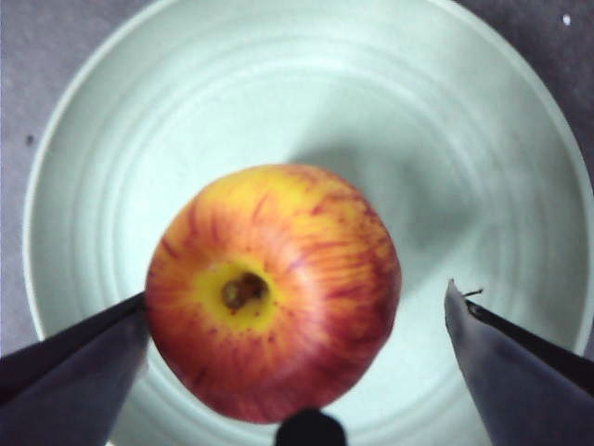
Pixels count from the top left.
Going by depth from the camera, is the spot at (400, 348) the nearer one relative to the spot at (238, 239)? no
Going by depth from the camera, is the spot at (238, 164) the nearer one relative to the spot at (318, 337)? no
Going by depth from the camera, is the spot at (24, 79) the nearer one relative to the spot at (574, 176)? no
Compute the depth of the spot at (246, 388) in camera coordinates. 10 centimeters
